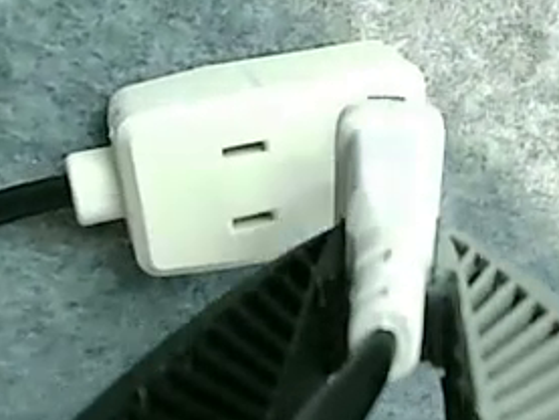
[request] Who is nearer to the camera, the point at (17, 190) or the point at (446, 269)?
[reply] the point at (446, 269)
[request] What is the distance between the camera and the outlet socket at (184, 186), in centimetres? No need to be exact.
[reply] 15cm
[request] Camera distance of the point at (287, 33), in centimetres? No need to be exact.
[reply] 16cm
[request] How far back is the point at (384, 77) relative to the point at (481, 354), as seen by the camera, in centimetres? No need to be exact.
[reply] 5cm
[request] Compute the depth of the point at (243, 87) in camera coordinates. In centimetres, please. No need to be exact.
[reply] 15cm
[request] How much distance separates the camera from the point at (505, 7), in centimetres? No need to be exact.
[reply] 17cm
